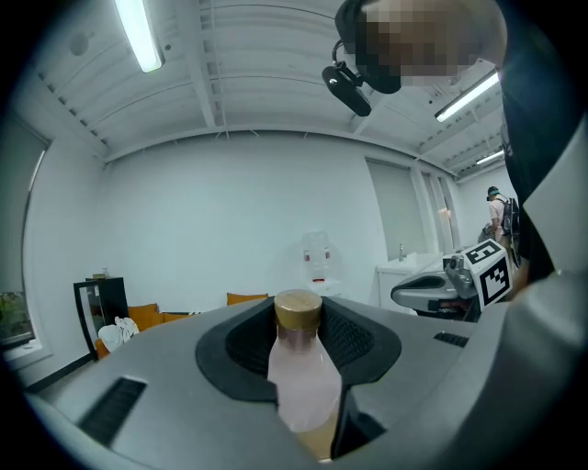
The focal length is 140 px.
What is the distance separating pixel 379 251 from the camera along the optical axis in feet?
5.954

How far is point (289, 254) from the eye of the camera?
60.76 inches

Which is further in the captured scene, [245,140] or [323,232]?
[245,140]

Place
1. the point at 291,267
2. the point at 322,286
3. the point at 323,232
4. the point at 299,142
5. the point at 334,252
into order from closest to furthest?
1. the point at 322,286
2. the point at 323,232
3. the point at 291,267
4. the point at 334,252
5. the point at 299,142

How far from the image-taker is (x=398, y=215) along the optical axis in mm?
2173

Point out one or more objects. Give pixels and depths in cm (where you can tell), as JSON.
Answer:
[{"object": "round tan lid", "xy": [299, 311], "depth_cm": 7.7}, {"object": "pale pink container", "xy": [300, 372]}]

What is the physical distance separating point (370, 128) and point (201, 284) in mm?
3365

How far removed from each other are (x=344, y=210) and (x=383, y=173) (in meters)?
1.423

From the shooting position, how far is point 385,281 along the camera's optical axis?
5.258ft

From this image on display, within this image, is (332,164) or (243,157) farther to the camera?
(332,164)

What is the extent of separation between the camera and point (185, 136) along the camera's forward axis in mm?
1345

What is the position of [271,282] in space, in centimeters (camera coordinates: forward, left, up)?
(145.6, 23.6, -54.8)

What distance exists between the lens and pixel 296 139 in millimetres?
1809

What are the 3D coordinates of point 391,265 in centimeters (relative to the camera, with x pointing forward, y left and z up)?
(164.2, -136.3, -46.0)

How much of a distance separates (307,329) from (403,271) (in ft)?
6.035

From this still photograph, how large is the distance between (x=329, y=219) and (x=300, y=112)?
1571 mm

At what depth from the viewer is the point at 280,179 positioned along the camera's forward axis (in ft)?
5.446

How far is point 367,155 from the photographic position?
209.0 cm
